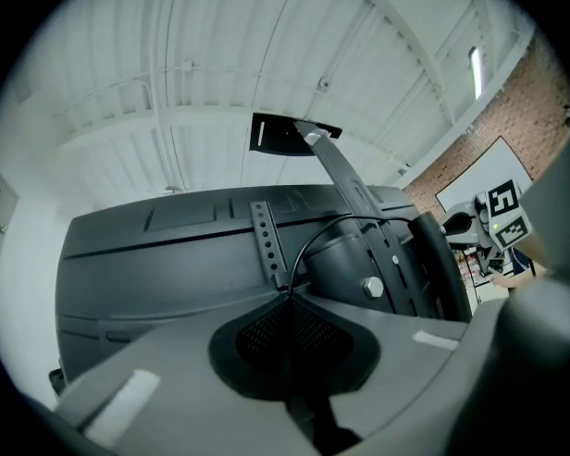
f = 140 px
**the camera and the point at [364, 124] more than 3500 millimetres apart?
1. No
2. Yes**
1

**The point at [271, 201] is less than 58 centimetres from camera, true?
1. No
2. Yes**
2

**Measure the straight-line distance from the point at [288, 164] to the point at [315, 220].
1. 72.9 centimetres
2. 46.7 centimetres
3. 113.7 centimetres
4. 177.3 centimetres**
4

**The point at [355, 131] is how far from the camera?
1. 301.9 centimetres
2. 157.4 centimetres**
2

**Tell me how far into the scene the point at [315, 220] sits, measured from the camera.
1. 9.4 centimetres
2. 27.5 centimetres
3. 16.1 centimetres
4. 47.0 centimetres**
2

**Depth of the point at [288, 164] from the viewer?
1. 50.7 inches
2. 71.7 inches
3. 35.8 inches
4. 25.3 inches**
2

